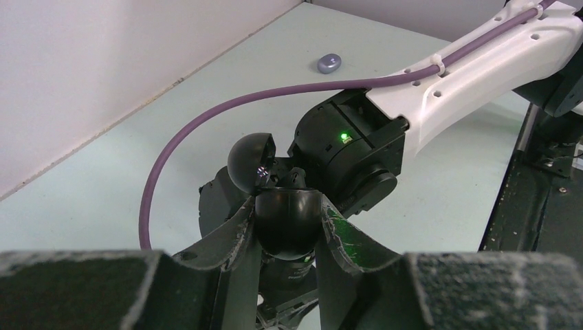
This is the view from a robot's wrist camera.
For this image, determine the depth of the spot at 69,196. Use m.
0.527
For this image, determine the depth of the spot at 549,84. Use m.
0.282
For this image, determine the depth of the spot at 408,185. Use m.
0.511
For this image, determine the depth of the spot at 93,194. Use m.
0.526
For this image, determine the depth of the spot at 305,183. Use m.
0.252
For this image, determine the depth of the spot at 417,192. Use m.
0.501
